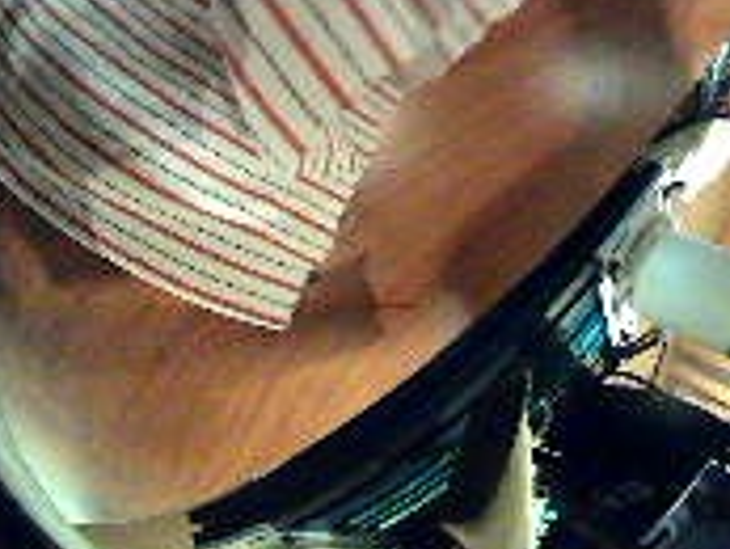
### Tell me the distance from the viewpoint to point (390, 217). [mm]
82

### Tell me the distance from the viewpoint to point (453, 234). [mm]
91

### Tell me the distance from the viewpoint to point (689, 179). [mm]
408

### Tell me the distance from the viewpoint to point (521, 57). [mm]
68

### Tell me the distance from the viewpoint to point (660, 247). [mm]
214

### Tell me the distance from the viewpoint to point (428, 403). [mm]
241

